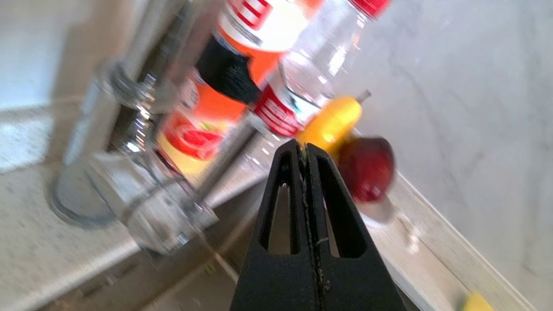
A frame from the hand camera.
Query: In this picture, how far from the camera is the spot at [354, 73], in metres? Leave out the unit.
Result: 0.493
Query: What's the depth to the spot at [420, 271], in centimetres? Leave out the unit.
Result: 44.0
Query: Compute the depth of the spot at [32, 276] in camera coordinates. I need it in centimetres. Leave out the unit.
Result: 19.2
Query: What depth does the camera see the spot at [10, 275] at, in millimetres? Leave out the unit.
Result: 186
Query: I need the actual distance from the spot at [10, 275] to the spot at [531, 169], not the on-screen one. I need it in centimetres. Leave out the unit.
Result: 52.6
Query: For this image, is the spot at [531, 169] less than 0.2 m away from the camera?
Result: No.
